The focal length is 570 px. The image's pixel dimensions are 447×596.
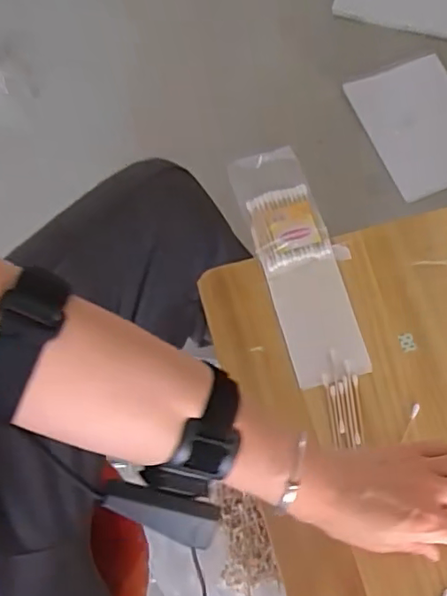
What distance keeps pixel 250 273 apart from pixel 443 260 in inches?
6.83

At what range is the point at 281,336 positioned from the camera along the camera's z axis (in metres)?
0.50

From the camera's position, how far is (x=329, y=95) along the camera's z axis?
135.4 centimetres

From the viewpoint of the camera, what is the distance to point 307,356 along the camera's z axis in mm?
483

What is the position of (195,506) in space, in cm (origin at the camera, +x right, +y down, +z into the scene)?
(-1.7, 13.0, 34.4)

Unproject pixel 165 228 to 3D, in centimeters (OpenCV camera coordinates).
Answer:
(-5.1, -6.3, 63.4)

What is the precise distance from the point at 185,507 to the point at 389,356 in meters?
0.23

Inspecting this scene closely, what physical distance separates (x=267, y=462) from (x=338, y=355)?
162 mm

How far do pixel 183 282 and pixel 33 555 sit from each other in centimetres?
31.5

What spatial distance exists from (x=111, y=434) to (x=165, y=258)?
1.089 feet

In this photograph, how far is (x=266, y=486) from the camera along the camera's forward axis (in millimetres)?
344

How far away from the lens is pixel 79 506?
1.546 feet

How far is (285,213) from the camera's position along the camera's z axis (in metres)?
0.54

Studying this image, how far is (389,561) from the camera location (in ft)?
1.26

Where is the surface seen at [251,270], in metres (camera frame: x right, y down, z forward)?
(0.030, -0.020, 0.525)

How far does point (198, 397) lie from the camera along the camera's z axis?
0.33 meters

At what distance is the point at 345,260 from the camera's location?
516 mm

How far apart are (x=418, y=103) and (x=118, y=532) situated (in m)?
1.11
